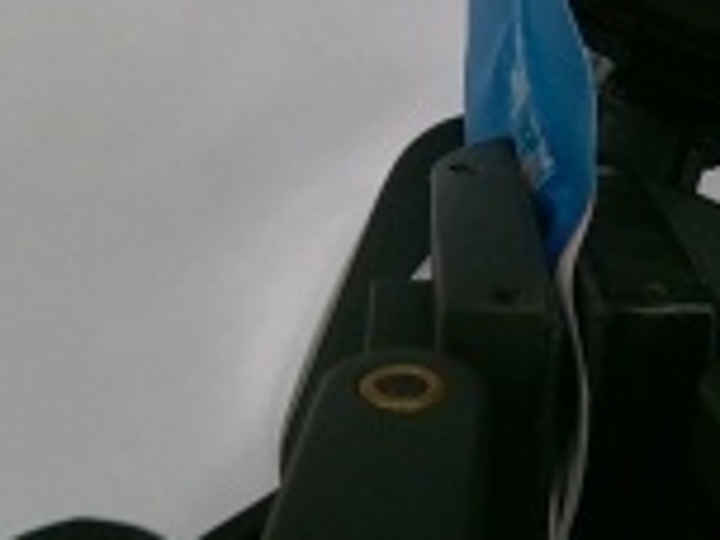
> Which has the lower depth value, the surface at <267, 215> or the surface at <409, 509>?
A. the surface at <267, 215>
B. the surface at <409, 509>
B
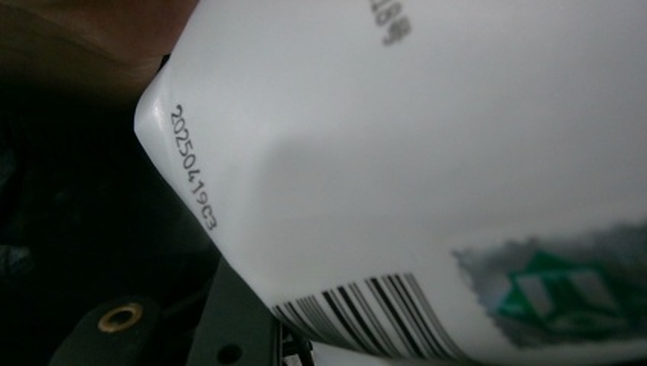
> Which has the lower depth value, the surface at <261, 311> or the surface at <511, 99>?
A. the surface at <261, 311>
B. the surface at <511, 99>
B
